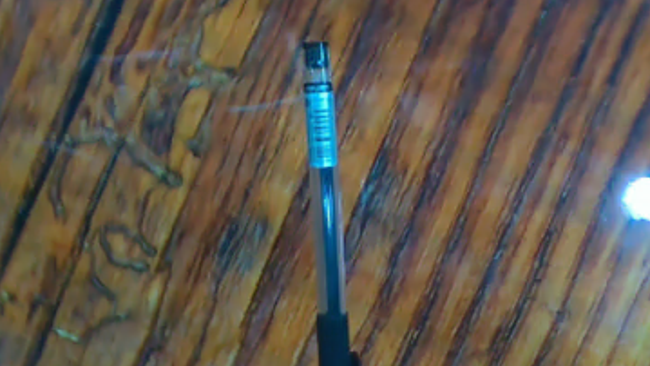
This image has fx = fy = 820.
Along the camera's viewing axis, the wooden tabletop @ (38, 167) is 36.0 centimetres out.
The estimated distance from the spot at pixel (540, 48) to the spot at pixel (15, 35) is 22.0 centimetres.
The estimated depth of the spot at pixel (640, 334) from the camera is 35.0 centimetres.
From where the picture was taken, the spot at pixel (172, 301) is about 36.4 centimetres away.
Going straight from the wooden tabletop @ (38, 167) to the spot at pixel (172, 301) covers 8.2 centimetres.
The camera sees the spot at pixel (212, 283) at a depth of 36.2 centimetres.
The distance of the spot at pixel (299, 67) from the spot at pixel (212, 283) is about 10.2 centimetres.
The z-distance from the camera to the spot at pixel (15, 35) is 35.4 centimetres.
